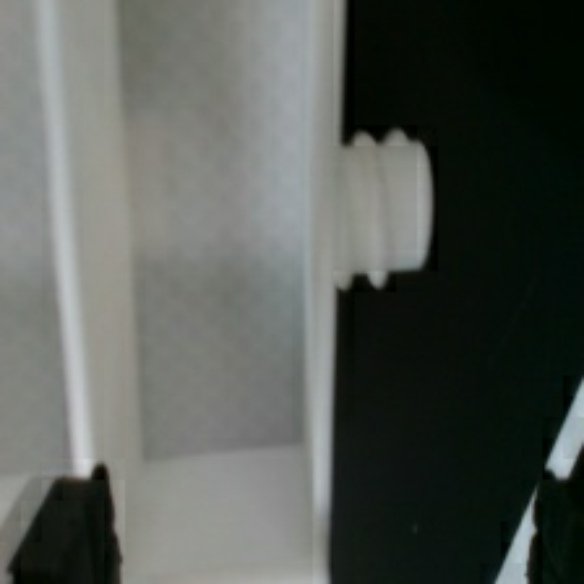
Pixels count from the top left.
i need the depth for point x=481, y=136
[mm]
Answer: 141 millimeters
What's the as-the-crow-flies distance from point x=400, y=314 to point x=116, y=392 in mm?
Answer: 101 millimeters
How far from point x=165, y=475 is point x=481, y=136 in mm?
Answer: 129 millimeters
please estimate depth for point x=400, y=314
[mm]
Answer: 151 millimeters
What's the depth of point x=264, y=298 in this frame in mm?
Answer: 144 millimeters
